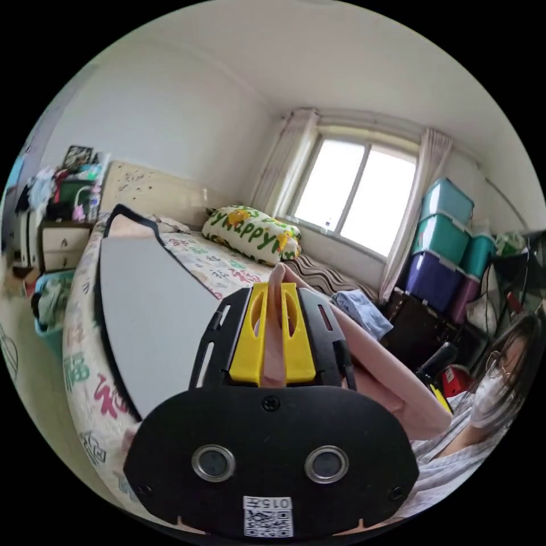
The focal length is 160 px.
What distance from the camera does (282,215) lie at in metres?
2.327

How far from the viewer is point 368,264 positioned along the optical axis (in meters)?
1.753

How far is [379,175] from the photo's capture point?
1695 millimetres

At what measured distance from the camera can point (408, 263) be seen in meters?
1.283

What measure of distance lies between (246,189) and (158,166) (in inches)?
57.91

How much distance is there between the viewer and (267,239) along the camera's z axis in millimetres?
1656

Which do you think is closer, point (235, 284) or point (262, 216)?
point (235, 284)

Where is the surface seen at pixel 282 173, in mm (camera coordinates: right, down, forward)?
(98, -1537, 2084)

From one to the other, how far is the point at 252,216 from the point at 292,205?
3.070 ft

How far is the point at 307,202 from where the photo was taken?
2319mm

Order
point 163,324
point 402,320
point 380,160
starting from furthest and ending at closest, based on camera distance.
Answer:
point 380,160, point 402,320, point 163,324

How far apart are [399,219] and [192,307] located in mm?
2375

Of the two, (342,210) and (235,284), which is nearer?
(235,284)

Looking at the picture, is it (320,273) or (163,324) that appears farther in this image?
(320,273)

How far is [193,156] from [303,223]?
1.870 meters

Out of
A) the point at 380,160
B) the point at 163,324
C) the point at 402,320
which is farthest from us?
the point at 380,160

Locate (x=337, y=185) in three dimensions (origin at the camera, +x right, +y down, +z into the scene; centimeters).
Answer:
(91.1, -137.0, 204.5)

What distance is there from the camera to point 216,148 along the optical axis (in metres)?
1.811

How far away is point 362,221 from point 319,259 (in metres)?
0.812

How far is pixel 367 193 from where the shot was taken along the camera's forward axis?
1.836 m

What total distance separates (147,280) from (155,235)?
0.958 meters

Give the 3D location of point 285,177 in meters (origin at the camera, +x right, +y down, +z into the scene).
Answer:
(0.131, -1.472, 2.082)

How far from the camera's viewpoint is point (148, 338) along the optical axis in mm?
372
